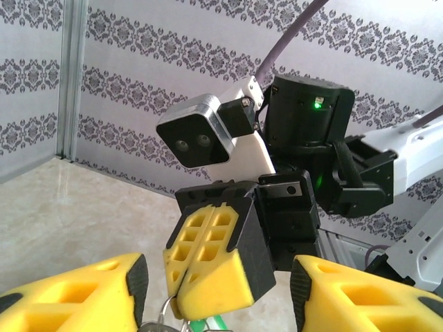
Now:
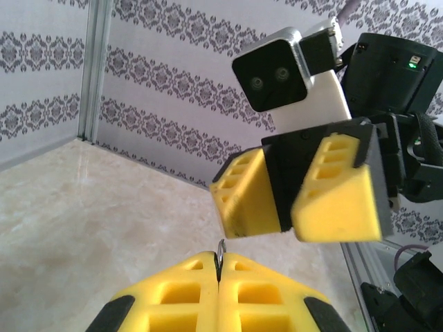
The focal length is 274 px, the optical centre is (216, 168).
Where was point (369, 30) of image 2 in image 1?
[330, 47]
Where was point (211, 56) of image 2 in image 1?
[184, 73]
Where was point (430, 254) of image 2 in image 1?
[387, 257]
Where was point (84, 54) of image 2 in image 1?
[60, 74]
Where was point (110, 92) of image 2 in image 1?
[87, 110]
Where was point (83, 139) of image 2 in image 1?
[62, 157]
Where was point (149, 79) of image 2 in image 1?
[125, 97]
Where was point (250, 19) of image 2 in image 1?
[220, 38]
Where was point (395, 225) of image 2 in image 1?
[367, 227]
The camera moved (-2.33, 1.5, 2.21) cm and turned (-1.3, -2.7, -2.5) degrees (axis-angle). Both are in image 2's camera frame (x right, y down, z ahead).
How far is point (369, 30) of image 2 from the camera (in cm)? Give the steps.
Same point in image 1: (330, 47)
Lens distortion: small
With the camera's turn undone = (330, 47) rotated by (1.3, 2.7, 2.5) degrees = (352, 42)
Parallax in x = 352 − 369 = -17 px
Pixels from centre = 352 − 216 = 136 px
Depth = (focal length × move right − pixels from centre × move ahead) ÷ parallax = (274 × (-2.33) − 136 × 2.21) ÷ (-17) = (-638.42 − 300.56) ÷ (-17) = -938.98 ÷ (-17) = 55.2 cm
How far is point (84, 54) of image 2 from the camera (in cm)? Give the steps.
Same point in image 1: (60, 74)
Lens distortion: small
With the camera's turn undone = (60, 74) rotated by (1.3, 2.7, 2.5) degrees = (80, 63)
Parallax in y = 63 − 54 = 9 px, too small to triangulate
Depth ≈ 66.8 cm
